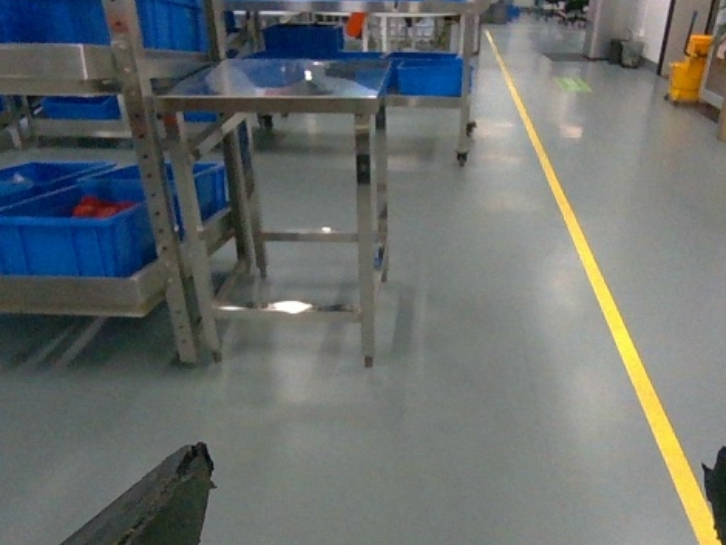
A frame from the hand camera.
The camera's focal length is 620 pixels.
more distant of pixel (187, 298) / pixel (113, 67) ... Pixel (187, 298)
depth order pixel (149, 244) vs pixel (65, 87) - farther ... Pixel (149, 244)
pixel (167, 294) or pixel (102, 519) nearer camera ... Pixel (102, 519)
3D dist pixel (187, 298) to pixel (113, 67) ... 0.6 m
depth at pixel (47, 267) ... 1.6 m
